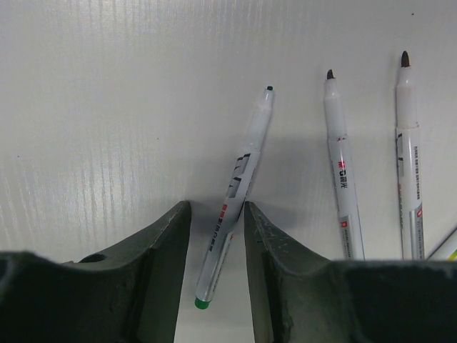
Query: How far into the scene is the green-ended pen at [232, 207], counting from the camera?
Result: roughly 15.0 centimeters
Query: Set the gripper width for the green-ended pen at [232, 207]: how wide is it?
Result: roughly 1.0 centimeters
